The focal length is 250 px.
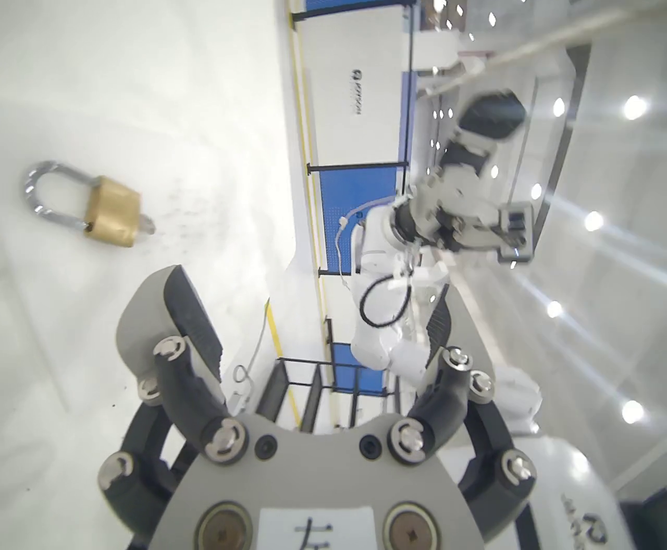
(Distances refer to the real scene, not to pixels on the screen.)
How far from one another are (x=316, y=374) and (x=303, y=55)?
3295 mm

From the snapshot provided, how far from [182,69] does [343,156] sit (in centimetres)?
310.7

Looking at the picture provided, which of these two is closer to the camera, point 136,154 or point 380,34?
point 136,154

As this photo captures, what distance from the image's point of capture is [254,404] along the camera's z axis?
203.4 cm

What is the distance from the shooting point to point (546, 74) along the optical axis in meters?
4.435

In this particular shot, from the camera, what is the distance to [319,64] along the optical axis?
2.552m

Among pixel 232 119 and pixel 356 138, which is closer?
pixel 232 119

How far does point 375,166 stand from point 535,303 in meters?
5.832

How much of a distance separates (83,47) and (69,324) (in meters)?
0.196

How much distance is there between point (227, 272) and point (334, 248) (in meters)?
3.549

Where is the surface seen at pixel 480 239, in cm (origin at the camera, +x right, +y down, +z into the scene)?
(14.1, -3.3, 22.2)

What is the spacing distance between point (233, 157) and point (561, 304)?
7622 millimetres

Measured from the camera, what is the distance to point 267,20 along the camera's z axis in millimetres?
412

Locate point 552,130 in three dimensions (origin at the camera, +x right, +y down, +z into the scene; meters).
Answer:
(4.861, -3.102, 4.927)

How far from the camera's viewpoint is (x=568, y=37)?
11.265 feet

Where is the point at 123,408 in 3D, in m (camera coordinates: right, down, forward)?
(-0.180, 0.118, 0.211)

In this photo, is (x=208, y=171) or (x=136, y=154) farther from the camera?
(x=208, y=171)

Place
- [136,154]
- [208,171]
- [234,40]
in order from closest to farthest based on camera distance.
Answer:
[136,154] < [208,171] < [234,40]

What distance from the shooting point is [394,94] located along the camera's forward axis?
8.416ft

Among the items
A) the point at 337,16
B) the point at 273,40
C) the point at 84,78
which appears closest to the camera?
the point at 84,78

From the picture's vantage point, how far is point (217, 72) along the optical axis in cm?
30.0

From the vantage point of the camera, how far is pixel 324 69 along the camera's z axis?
8.413 feet

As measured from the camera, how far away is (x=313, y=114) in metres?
2.843
